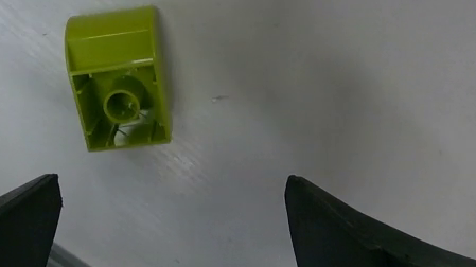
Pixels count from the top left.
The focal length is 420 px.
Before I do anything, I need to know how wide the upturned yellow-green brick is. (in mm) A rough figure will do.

32 mm

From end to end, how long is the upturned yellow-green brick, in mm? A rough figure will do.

51 mm

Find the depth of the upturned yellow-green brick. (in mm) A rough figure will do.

150 mm

